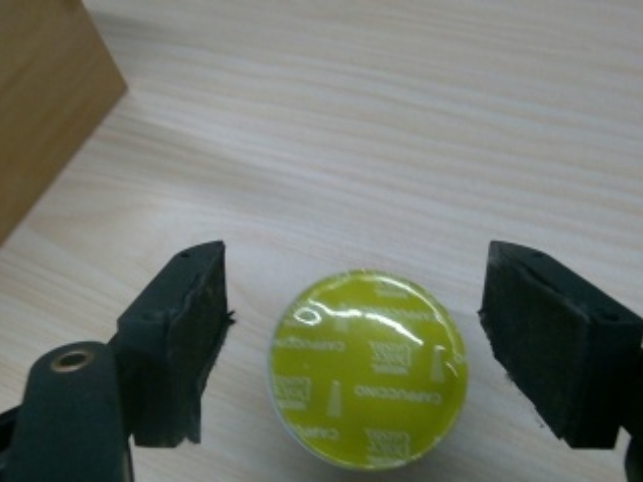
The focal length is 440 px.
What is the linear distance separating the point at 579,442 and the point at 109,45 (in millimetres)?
281

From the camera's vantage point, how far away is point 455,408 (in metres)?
0.110

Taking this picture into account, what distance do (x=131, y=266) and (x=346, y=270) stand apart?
8.7 centimetres

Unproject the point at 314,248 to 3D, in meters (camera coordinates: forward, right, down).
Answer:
(0.175, -0.003, 0.003)

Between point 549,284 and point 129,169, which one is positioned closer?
point 549,284

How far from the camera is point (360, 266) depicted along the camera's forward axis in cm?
16.9

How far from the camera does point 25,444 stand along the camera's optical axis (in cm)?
4.8

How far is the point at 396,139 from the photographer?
20.1cm

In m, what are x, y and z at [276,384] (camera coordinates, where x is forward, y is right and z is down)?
(0.114, -0.012, 0.037)

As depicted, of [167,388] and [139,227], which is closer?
[167,388]

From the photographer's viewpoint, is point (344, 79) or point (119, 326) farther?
point (344, 79)

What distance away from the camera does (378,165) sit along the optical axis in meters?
0.193

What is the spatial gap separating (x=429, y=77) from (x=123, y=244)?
165mm

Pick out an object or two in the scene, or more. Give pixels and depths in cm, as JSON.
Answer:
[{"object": "yellow-green capsule", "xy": [370, 368], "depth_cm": 11.4}]

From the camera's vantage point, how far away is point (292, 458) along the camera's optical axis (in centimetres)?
13.7

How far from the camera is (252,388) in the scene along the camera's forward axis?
148 millimetres

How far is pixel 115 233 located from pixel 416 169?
13.2 cm

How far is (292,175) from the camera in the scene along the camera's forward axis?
194 millimetres
